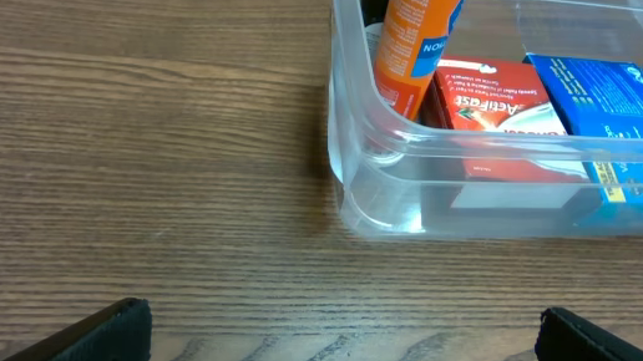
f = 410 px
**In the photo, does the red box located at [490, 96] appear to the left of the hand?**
no

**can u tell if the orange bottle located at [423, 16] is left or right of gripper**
right

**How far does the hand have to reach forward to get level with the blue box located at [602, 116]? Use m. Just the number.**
0.151

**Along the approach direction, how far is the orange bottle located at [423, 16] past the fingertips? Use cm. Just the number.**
9.9

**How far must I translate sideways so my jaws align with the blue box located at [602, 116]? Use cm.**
right: 14.8

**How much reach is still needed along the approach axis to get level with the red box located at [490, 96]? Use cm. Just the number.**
15.3

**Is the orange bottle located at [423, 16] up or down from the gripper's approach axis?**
up

